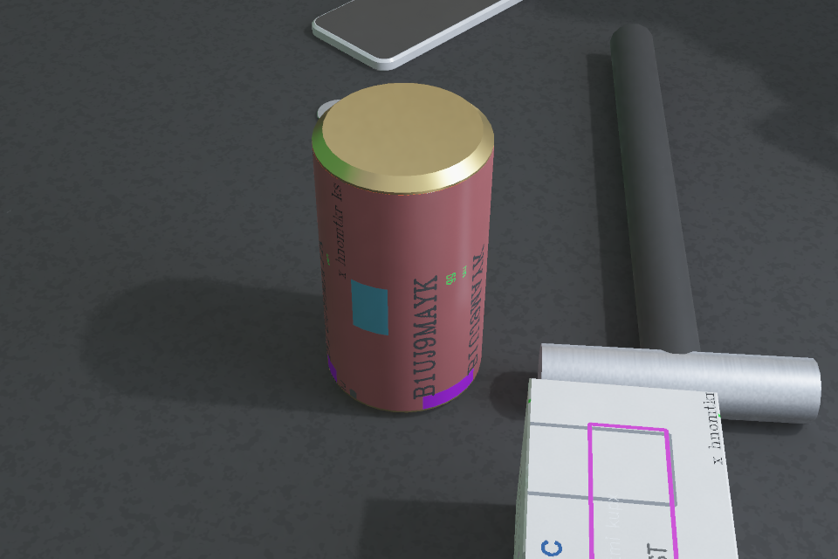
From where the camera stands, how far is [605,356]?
1.493ft

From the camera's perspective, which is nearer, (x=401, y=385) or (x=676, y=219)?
(x=401, y=385)

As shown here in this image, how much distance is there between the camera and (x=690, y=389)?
44.9 cm

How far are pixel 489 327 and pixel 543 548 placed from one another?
180mm

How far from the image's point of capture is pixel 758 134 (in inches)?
24.17

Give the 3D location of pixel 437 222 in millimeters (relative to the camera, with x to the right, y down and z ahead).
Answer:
(7, -20, 397)

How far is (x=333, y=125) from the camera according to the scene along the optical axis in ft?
1.336

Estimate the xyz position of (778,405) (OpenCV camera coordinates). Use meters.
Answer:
(0.142, 0.050, 0.448)

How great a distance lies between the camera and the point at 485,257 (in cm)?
43.7

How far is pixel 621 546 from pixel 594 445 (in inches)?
1.51

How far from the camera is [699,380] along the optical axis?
449 mm

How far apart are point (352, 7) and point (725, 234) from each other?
0.920 feet

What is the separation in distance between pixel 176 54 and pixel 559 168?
24.4 centimetres

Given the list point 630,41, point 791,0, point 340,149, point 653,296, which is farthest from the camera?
point 791,0

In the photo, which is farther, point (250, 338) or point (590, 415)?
point (250, 338)

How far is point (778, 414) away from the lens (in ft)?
1.479

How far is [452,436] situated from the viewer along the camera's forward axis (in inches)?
18.05
